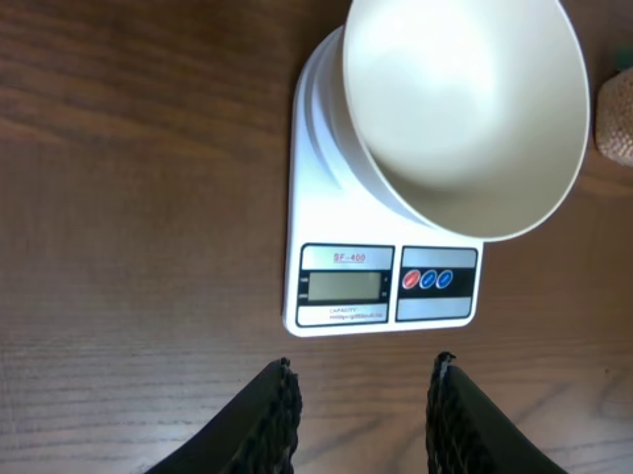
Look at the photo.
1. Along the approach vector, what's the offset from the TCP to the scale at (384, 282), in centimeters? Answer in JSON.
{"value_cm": 18.6}
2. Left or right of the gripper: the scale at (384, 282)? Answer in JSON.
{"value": "right"}
